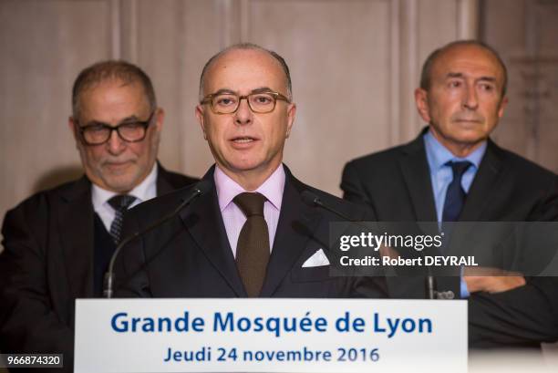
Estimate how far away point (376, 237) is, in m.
3.787
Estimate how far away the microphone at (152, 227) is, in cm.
372.2
